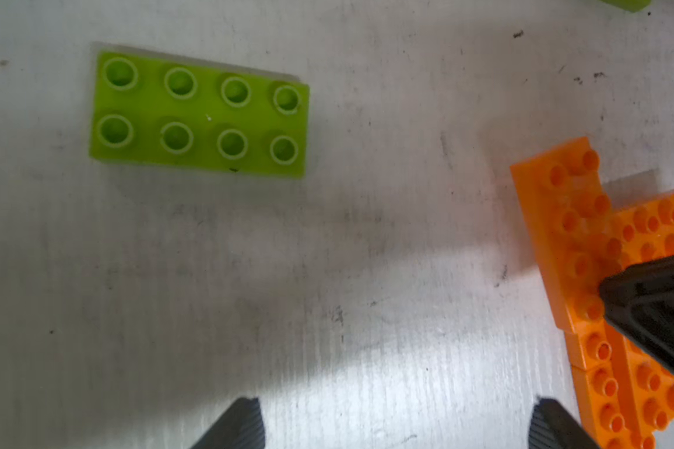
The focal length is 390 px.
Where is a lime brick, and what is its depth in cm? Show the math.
Location: (175, 112)
Edges: (196, 166), (205, 64)
Size in pixels = √((205 − 196)² + (166 − 64)²) = 102 px
True size ≈ 3.1 cm
Distance from the camera = focal length × true size / size in pixels = 390 × 3.1 / 102 = 11.9 cm
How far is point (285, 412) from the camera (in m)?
0.140
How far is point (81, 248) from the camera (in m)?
0.121
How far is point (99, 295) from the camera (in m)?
0.122
